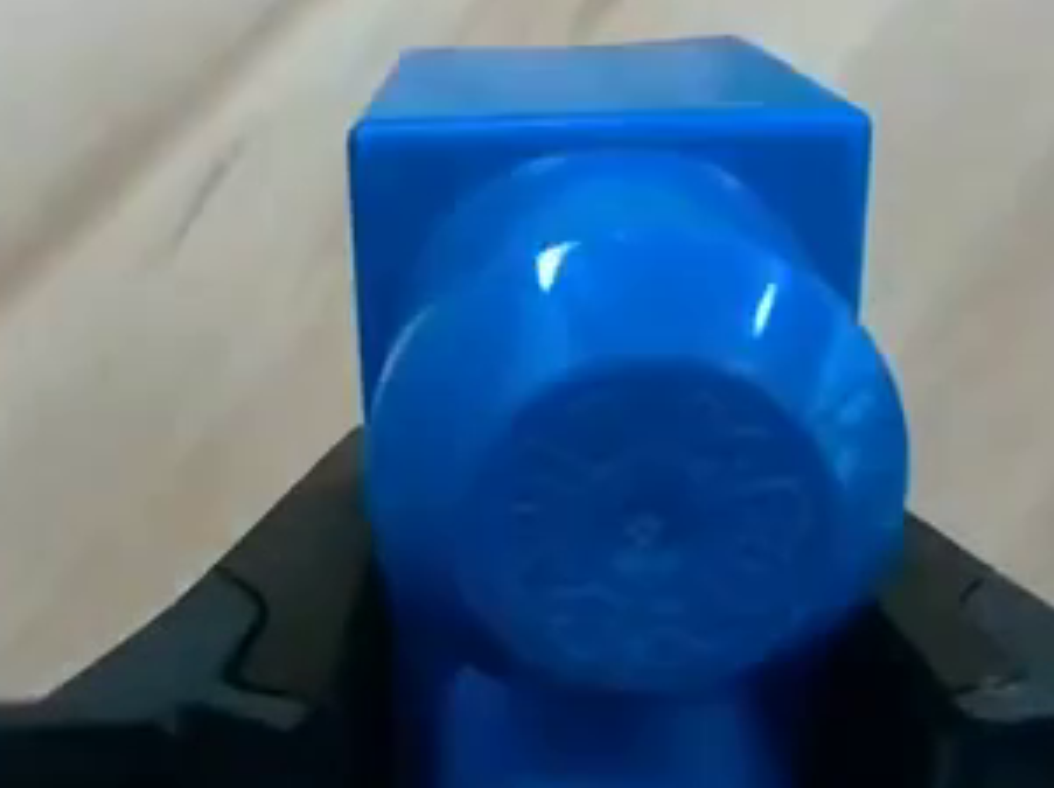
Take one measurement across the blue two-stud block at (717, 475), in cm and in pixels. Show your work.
Real size ≈ 3.1 cm
Edge pixels: (369, 493), (905, 466)
Apparent size = √((905 − 369)² + (493 − 466)²) = 537 px
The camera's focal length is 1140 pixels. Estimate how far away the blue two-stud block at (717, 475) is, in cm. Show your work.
Distance from the camera = focal length × real size ÷ apparent size = 1140 × 3.1 ÷ 537 = 6.6 cm
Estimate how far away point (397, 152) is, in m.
0.074
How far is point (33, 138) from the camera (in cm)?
21.6
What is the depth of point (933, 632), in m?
0.067
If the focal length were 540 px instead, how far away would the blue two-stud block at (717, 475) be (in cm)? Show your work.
Distance from the camera = focal length × real size ÷ apparent size = 540 × 3.1 ÷ 537 = 3.1 cm
